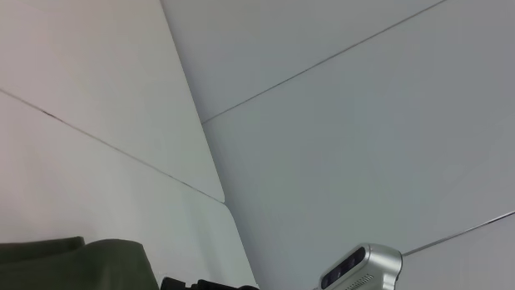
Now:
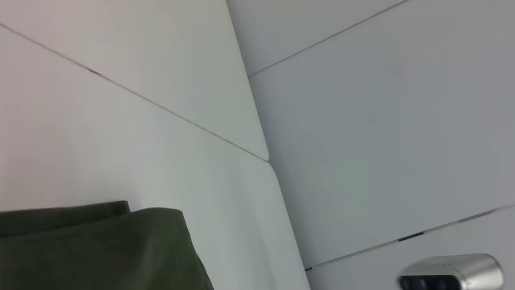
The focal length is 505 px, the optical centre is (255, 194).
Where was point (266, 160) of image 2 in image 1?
[222, 202]
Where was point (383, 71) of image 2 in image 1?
[328, 113]
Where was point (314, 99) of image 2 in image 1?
[266, 142]
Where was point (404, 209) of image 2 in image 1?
[358, 243]
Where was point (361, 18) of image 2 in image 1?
[305, 66]
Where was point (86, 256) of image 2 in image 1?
[42, 285]
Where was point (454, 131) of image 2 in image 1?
[398, 166]
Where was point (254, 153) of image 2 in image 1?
[210, 195]
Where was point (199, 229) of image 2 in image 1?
[157, 267]
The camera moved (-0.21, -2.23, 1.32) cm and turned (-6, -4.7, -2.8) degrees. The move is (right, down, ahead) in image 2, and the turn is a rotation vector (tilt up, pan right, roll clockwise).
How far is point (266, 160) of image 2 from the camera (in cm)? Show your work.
Same point in image 1: (222, 202)
Lens distortion: small
Corrected for the turn = (222, 202) rotated by (6, 4.7, 2.8) degrees = (264, 148)
Disparity in y = 148 − 160 = -12 px
Pixels from centre = 148 − 194 = -46 px
Depth = (focal length × move down − pixels from centre × move ahead) / disparity = (505 × (-2.23) − (-46) × 1.32) / (-12) = (-1126.15 − (-60.72)) / (-12) = -1065.43 / (-12) = 88.8 cm
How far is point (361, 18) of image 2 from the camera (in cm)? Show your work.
Same point in image 1: (305, 66)
Lens distortion: small
Corrected for the turn = (305, 66) rotated by (6, 4.7, 2.8) degrees = (358, 10)
Disparity in y = 10 − 18 = -8 px, too small to triangulate
Depth by eye ≈ 89.6 cm
